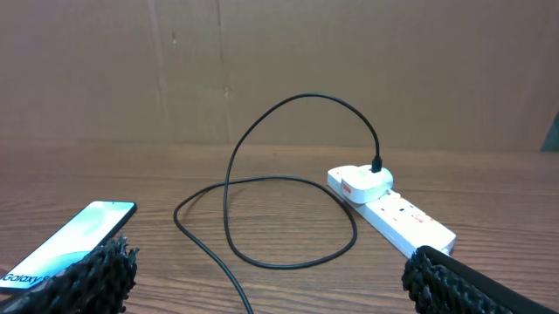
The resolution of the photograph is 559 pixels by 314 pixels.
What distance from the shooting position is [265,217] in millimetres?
405

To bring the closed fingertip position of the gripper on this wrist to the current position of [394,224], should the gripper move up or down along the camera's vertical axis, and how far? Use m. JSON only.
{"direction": "down", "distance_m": 0.050}

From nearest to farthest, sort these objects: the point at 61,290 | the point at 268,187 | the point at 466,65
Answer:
the point at 61,290 → the point at 268,187 → the point at 466,65

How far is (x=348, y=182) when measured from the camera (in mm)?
390

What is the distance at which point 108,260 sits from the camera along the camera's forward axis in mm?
80

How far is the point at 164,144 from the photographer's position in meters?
0.653

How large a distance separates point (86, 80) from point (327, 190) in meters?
0.580

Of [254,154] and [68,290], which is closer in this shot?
[68,290]

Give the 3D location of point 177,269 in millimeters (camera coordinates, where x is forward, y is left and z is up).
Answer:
(322, 113, -130)

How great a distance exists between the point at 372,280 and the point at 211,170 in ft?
1.114

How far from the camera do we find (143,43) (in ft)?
1.902

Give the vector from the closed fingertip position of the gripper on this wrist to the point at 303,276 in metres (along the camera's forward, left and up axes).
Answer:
(0.217, -0.030, -0.098)

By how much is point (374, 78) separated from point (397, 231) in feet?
1.086

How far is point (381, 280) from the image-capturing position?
0.996ft

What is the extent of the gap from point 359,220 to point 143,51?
1.754 feet

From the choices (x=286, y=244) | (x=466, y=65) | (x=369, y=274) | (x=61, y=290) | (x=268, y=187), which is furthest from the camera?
(x=466, y=65)

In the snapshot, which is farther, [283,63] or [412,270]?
[283,63]

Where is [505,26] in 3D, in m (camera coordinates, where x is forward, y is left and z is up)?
(0.496, -0.404, 0.229)

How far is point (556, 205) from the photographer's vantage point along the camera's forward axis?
415 millimetres

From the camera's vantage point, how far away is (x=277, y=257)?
1.102 feet

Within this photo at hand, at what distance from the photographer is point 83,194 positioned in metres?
0.468

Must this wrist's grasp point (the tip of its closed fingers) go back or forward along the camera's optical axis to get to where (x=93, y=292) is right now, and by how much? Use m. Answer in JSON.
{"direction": "back", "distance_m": 0.021}

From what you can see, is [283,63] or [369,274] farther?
[283,63]

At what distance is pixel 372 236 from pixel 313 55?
1.181ft

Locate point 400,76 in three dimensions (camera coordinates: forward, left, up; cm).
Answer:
(55.1, -24.1, 15.6)

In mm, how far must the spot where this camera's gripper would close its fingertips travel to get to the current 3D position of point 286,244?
272

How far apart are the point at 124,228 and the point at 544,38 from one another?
758 millimetres
